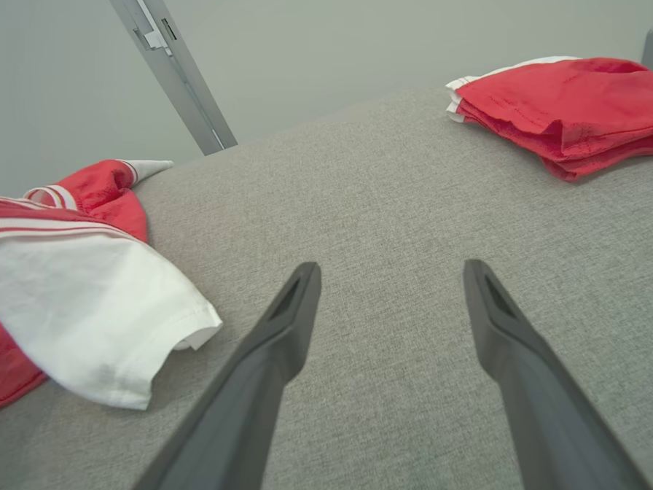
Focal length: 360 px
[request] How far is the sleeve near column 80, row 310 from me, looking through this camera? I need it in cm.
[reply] roughly 20.4 centimetres
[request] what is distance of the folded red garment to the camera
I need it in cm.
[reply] roughly 22.0 centimetres
